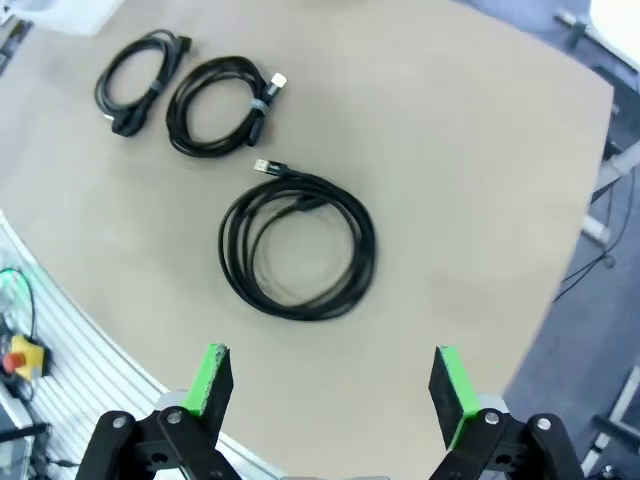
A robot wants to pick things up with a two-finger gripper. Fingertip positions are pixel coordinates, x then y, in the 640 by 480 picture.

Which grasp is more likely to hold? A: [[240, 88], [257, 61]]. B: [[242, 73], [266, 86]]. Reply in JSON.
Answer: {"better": "A", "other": "too_narrow"}

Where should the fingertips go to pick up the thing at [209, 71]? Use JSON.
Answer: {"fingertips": [[240, 91], [267, 68]]}

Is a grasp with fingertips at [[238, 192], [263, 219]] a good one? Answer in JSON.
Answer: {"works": true}

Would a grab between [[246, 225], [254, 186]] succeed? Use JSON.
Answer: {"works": false, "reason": "slips"}

